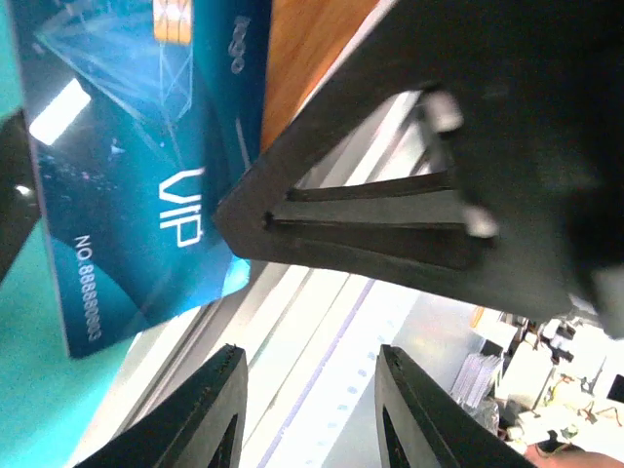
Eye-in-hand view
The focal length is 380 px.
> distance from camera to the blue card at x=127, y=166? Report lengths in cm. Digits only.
8.2
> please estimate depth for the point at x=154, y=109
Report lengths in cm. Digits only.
8.2
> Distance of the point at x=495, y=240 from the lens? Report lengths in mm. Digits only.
67
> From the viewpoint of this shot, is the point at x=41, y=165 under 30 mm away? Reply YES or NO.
NO.
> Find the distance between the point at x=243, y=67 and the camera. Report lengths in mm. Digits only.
95
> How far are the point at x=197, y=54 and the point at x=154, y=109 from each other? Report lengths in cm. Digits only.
1.6
